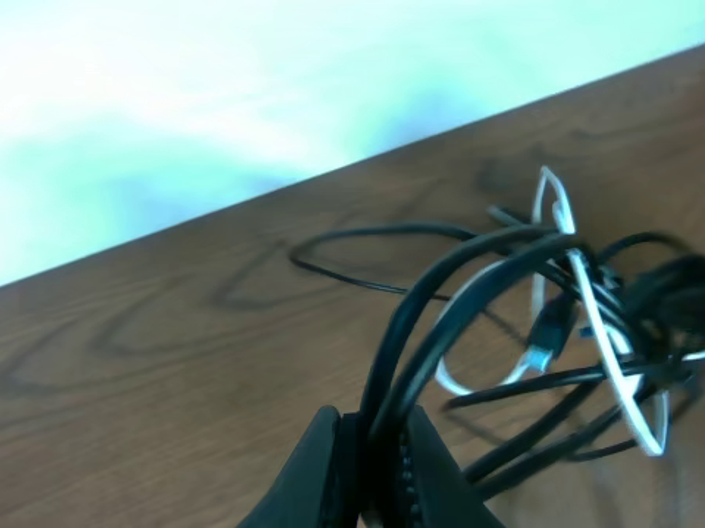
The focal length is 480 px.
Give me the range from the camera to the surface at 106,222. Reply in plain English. The distance between the lens and the surface at 106,222 is 47.1 cm.
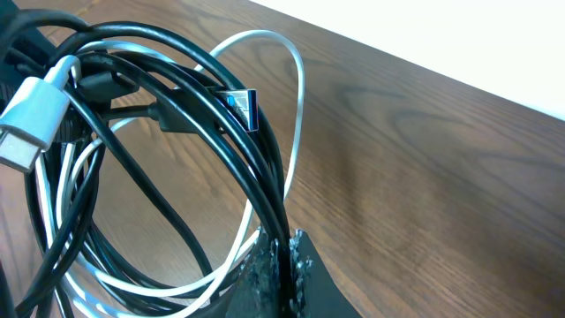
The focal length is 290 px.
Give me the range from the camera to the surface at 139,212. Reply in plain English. The distance between the lens and the surface at 139,212 is 41.4 cm.
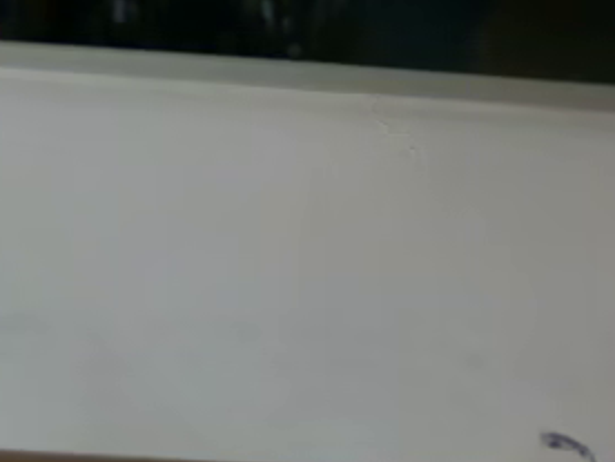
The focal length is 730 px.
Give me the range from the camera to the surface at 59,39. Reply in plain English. The distance between the lens and the surface at 59,39 is 59.0 cm.
